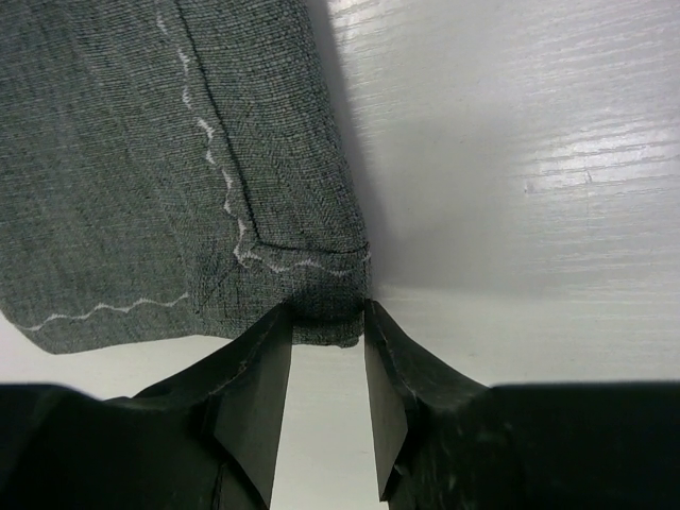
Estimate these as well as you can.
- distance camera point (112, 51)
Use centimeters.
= 13.5
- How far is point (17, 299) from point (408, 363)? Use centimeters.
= 20.2
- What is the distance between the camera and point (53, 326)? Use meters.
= 0.202
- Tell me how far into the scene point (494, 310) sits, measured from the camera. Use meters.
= 0.153
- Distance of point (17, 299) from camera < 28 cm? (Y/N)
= Y
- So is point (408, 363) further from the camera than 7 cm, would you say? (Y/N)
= Y
